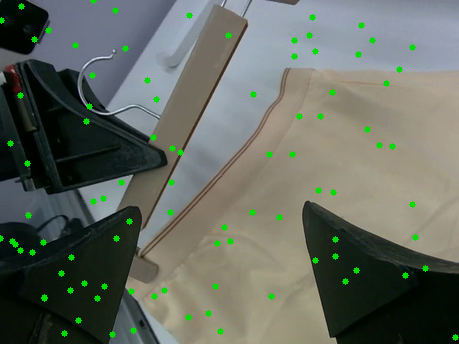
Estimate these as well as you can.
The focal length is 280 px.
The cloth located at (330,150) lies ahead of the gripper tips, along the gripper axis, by twelve centimetres.
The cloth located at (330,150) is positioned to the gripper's right.
